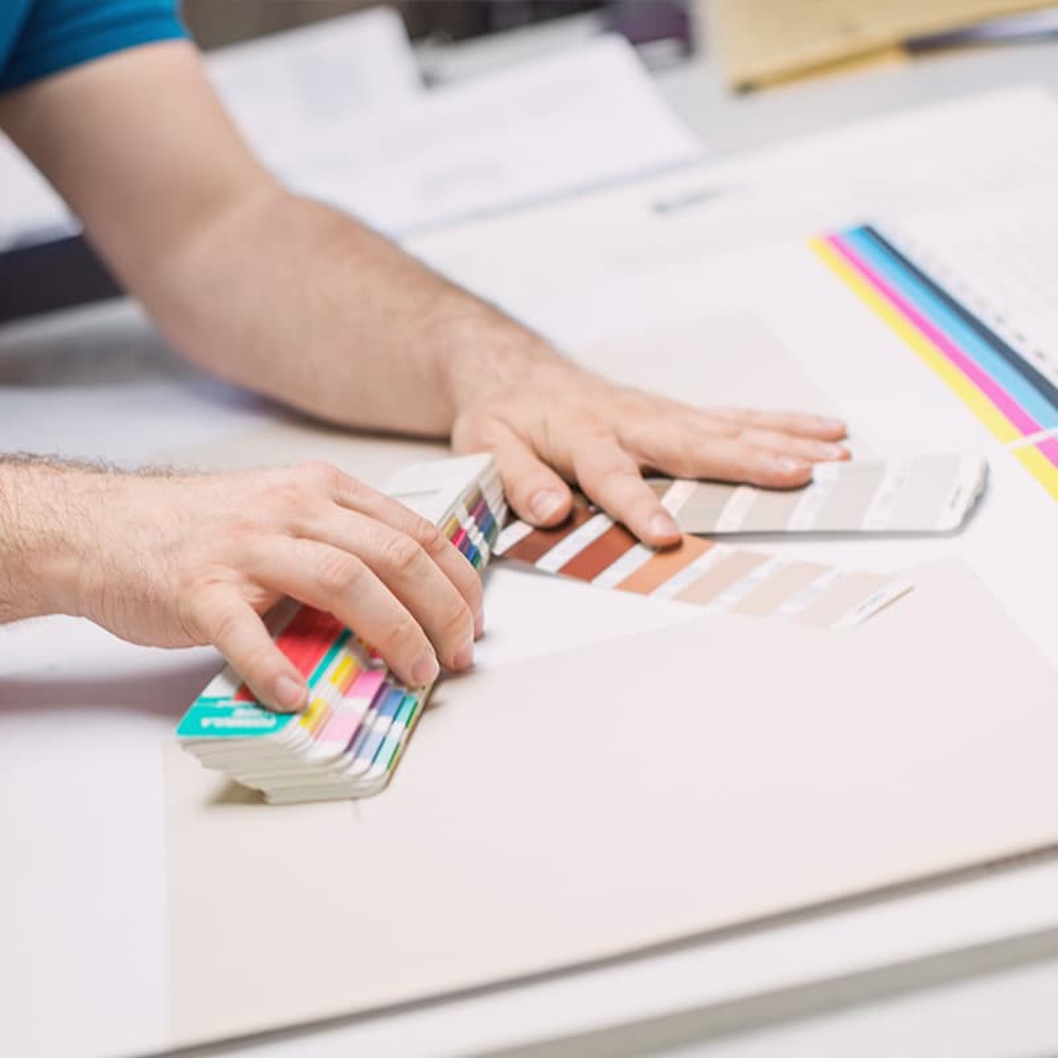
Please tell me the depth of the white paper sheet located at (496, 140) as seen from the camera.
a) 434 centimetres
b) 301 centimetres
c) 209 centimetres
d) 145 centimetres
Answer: d)
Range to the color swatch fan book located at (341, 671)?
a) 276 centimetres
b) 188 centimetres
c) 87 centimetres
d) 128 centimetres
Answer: c)
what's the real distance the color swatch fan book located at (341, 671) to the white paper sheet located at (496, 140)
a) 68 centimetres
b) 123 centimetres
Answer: a)
